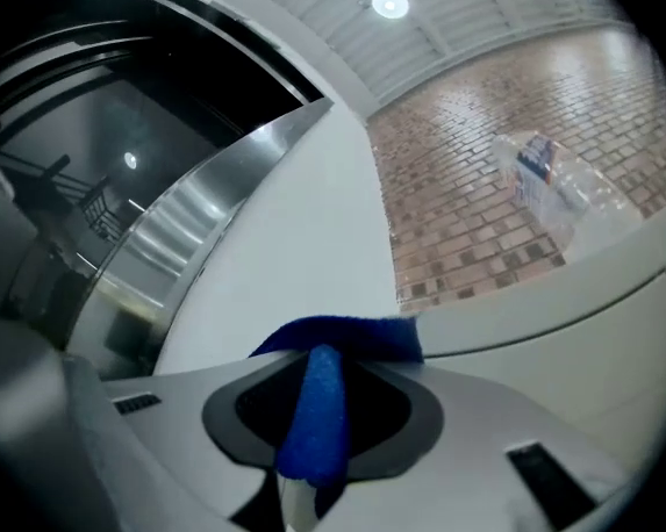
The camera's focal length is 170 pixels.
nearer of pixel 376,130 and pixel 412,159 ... pixel 412,159
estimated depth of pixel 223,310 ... 6.6 in
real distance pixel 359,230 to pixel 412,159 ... 31.9 in
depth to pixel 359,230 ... 21.0 in
